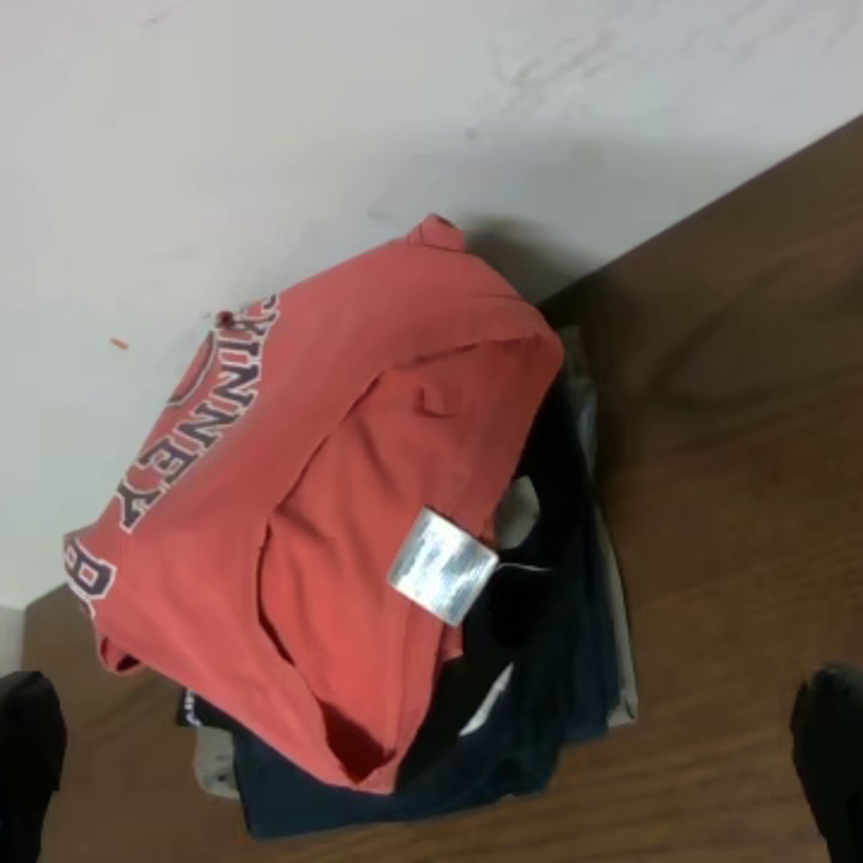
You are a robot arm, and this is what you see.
Q1. aligned with the T-shirt at column 363, row 387 within 1 inch? Return a boolean.
A1. False

Q2. Along the gripper's forward direction, how far do the fingertips have left to the T-shirt at column 363, row 387? Use inches. Tell me briefly.
A2. Close to 9.1 inches.

